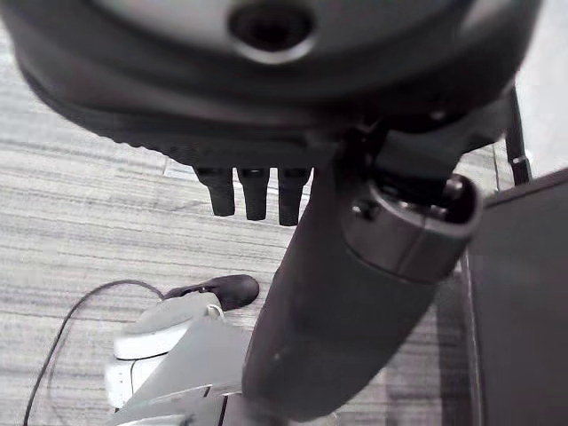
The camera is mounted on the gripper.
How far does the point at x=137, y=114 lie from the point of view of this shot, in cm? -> The range from the camera to the point at x=137, y=114 is 5 centimeters.
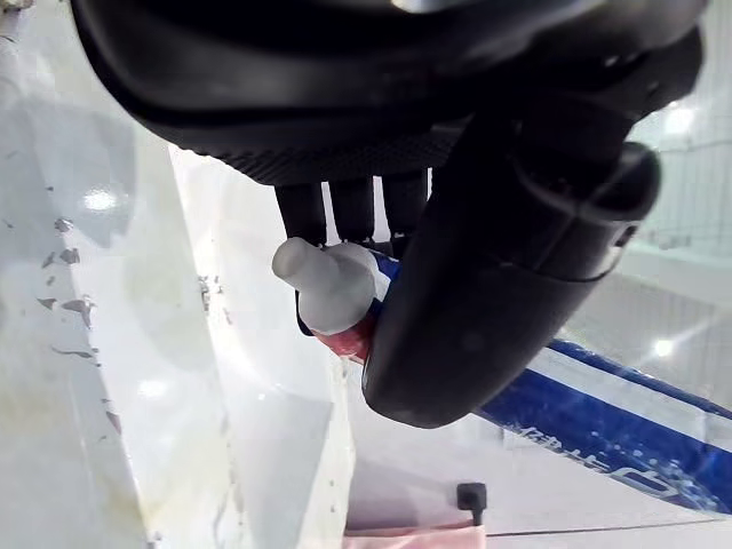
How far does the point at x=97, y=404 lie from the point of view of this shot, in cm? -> The range from the camera to the point at x=97, y=404 is 14 centimeters.
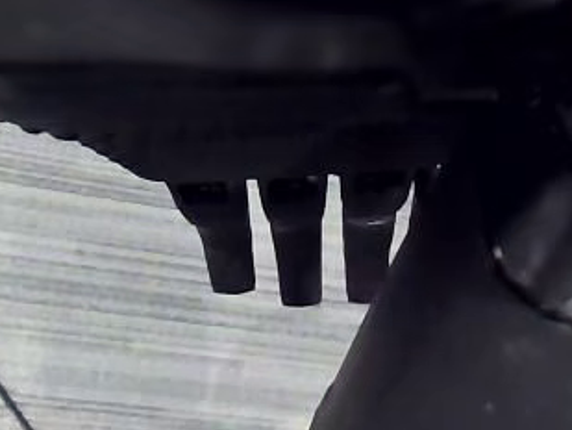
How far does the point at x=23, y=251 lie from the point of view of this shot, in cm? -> The range from the camera to the point at x=23, y=251 is 59 centimeters.
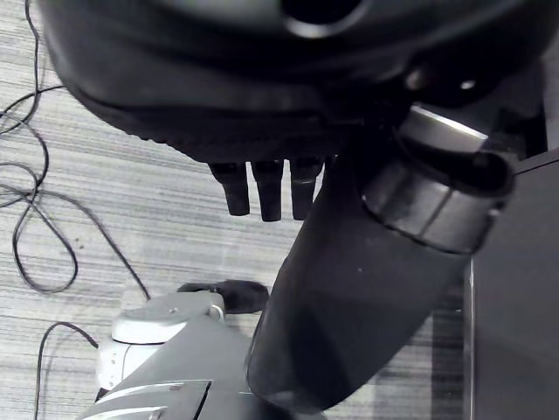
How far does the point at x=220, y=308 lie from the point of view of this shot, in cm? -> The range from the camera to the point at x=220, y=308 is 29 centimeters.
